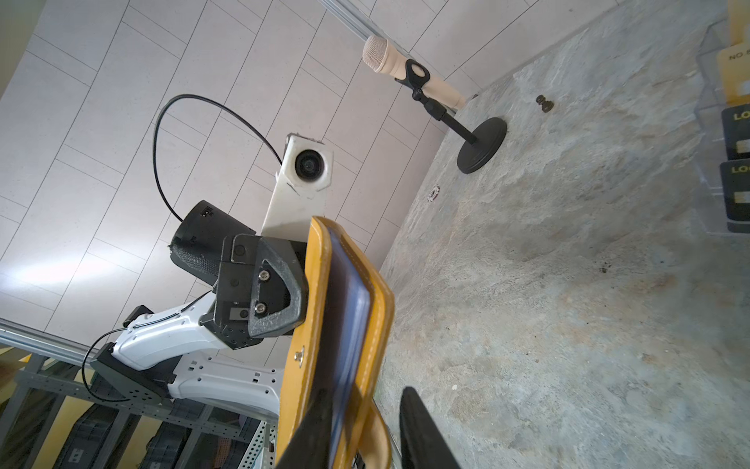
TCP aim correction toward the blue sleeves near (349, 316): 0.2 inches left / 0.9 inches up
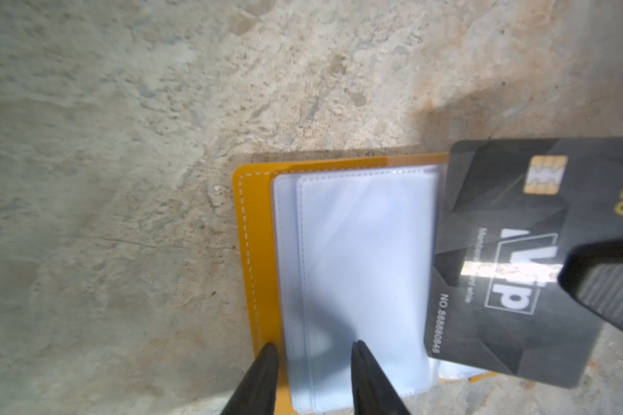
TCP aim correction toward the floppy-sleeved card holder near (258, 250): 0.8 inches left / 1.5 inches up
